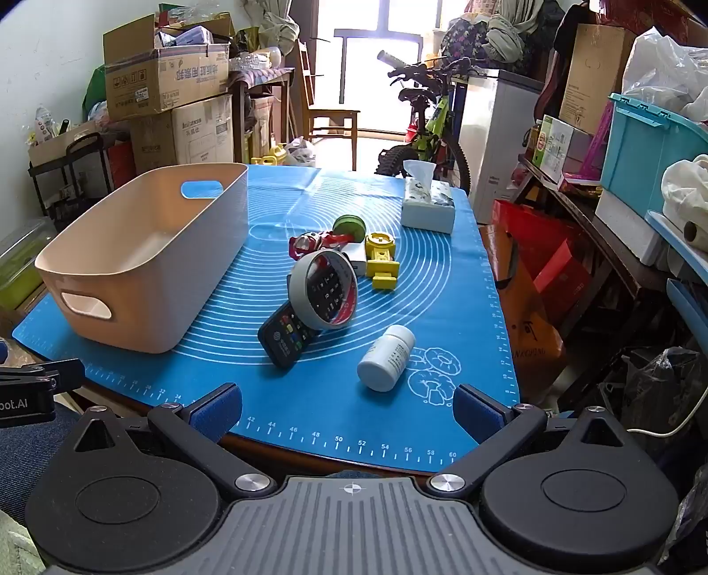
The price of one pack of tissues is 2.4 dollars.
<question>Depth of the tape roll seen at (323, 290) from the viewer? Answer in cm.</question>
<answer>35</answer>
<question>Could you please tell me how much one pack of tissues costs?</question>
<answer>One pack of tissues costs 2.4 dollars.</answer>
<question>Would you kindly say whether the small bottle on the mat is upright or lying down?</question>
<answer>Lying on its side.</answer>
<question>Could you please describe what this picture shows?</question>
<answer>A robot gripper faces a table in a cluttered room, with a large bin, a remote control, a bottle, a tissue box and a few other small items on a mat, and a bicycle and cardboard boxes in the background.</answer>
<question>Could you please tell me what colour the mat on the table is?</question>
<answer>The mat on the table is blue.</answer>
